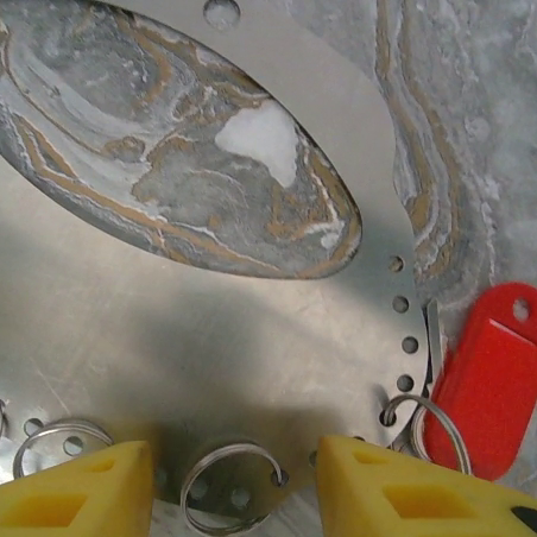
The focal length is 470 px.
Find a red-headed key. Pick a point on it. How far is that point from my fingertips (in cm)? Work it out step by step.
Where the fingertips would meet: at (234, 461), depth: about 9.3 cm
Red-headed key: at (487, 389), depth: about 10.6 cm
Ahead = object depth - fingertip depth = 10.6 - 9.3 = 1.3 cm
Right of the fingertips: about 5.8 cm
Down from the fingertips: about -1.2 cm
Straight-line distance = sqrt(ahead^2 + right^2 + down^2) = sqrt(1.3^2 + 5.8^2 + (-1.2)^2) = 6.1 cm
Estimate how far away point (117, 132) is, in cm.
11.2
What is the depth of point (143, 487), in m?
0.086
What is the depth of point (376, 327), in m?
0.111
